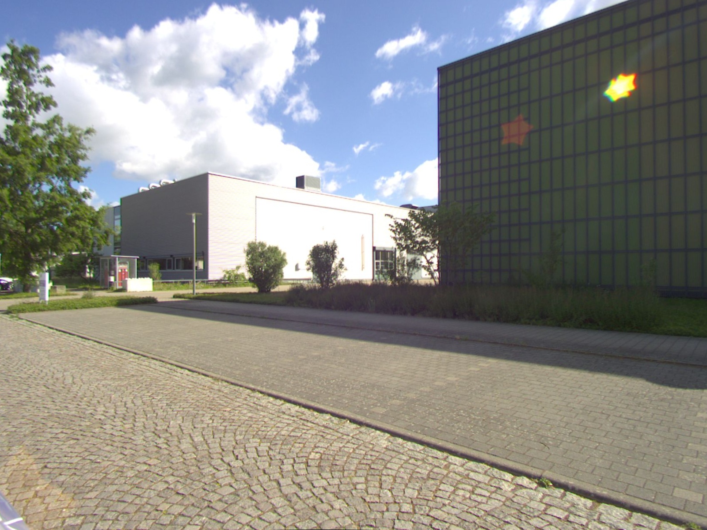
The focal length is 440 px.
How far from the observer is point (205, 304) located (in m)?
16.7

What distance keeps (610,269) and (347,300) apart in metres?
9.37

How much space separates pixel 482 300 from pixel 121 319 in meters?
10.1

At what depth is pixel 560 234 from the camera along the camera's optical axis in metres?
14.2

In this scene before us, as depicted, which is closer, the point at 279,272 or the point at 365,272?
the point at 279,272

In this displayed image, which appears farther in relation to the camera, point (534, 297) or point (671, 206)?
point (671, 206)

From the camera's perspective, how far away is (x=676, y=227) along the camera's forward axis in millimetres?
14882

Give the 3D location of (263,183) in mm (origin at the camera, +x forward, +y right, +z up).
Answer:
(37390, -7802, 6777)

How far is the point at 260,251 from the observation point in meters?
23.0

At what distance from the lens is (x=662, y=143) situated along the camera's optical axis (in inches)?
597

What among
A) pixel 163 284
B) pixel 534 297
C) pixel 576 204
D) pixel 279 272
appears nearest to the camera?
pixel 534 297

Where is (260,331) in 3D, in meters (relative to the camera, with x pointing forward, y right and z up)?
(9.76, -2.08, -1.44)

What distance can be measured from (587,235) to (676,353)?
10.7 metres

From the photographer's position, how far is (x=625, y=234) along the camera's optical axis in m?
15.8

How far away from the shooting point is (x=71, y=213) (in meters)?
25.0

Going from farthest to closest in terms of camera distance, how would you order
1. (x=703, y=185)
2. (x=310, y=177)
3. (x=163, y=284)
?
1. (x=310, y=177)
2. (x=163, y=284)
3. (x=703, y=185)

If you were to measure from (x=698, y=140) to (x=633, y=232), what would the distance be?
3.23 meters

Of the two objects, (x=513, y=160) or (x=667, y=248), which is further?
(x=513, y=160)

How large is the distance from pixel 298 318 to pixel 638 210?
12.1 m

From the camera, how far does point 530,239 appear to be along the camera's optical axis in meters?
17.8

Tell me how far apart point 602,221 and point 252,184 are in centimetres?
2725

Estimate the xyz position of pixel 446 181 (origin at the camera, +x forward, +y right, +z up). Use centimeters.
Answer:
(2014, 414, 367)

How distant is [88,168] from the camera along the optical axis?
2577cm
